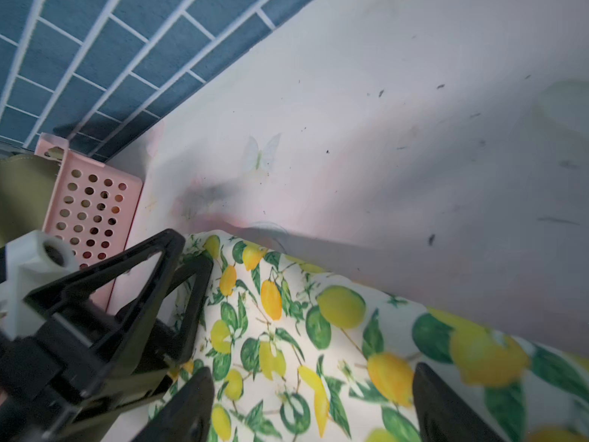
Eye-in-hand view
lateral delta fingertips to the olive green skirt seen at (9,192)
left by 34.6 centimeters
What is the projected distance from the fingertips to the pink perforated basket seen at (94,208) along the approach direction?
about 22.8 centimeters
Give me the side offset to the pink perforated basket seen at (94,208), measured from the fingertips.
left by 25.6 centimeters
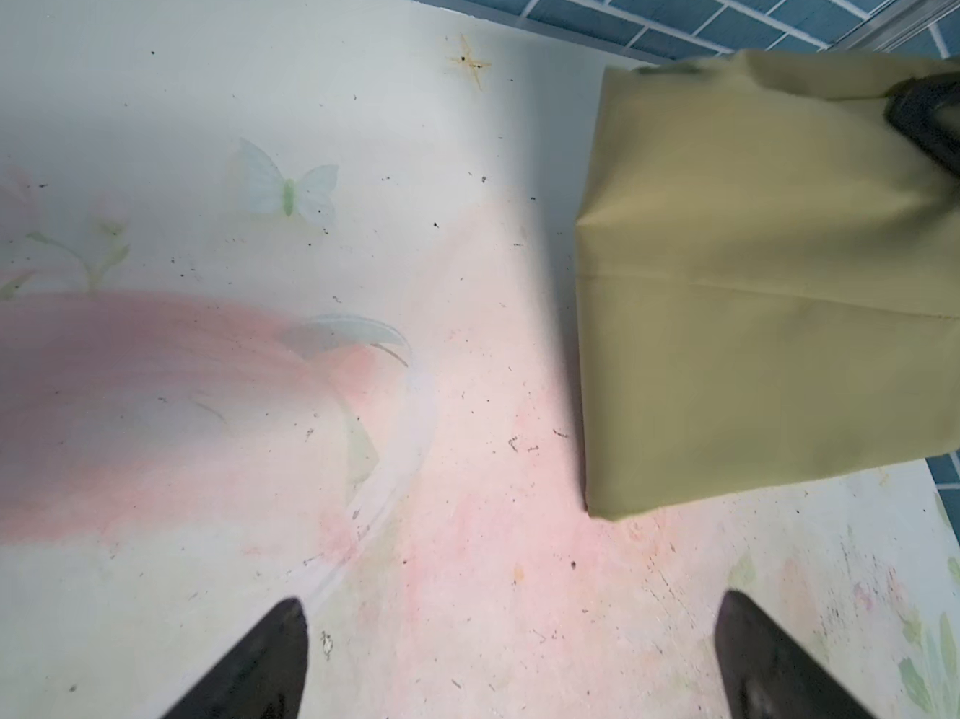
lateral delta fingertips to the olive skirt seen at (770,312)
right by 12.0 centimeters
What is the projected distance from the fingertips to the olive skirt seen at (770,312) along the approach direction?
about 13.7 centimeters
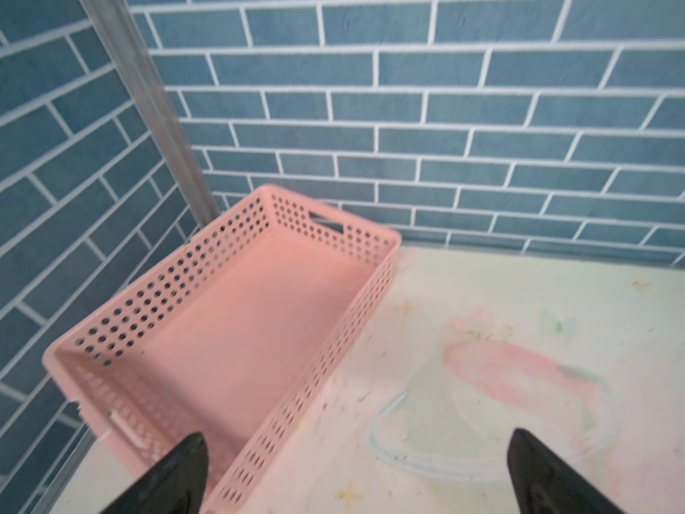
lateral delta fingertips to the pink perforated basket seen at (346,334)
left by 0.9 centimeters
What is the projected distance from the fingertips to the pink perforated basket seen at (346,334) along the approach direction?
about 22.0 centimeters
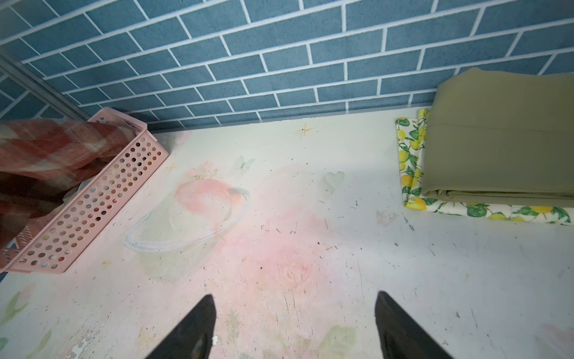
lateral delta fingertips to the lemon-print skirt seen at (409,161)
right by 19.7 centimeters
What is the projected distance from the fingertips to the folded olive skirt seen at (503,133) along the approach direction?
about 20.7 centimeters
